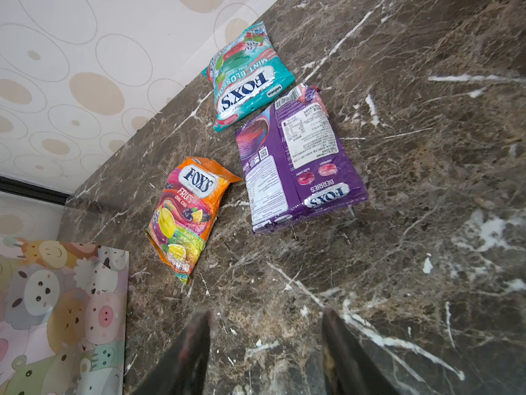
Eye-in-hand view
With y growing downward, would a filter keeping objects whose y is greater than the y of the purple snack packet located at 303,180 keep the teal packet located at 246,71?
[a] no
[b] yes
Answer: a
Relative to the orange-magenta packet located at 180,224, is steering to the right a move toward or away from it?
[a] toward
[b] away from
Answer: b
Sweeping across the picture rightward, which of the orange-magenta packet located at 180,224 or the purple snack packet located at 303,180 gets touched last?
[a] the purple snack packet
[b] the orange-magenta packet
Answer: a
